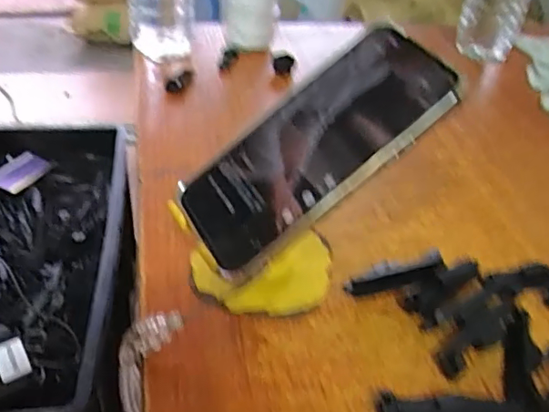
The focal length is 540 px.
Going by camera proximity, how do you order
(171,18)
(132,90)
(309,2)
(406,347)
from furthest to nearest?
(132,90) > (309,2) > (171,18) > (406,347)

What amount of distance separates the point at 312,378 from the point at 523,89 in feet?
1.571

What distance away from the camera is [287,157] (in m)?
0.308

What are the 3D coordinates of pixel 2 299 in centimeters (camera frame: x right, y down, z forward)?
(-37.3, 12.8, 73.7)

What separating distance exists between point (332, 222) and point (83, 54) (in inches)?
70.65

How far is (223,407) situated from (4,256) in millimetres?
647

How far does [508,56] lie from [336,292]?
19.23 inches

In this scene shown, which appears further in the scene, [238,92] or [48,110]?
[48,110]

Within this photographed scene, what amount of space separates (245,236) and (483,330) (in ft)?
0.524

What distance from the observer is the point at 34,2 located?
2.256 m

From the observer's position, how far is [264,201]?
0.992ft

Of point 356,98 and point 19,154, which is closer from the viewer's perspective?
point 356,98

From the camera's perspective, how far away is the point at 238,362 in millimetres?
304

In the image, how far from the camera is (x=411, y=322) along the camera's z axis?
335 millimetres

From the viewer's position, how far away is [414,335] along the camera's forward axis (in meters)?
0.328

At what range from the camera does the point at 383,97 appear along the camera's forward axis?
0.301m

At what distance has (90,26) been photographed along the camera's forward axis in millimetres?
1979

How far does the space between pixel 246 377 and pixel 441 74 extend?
0.198m

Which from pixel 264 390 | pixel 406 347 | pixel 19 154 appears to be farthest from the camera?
pixel 19 154

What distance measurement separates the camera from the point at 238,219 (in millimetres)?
304

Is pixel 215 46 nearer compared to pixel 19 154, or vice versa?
pixel 215 46

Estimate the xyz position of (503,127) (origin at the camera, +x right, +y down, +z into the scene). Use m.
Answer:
(0.237, -0.081, 0.557)

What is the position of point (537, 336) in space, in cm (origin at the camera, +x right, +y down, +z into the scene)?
(16.1, 8.0, 32.9)
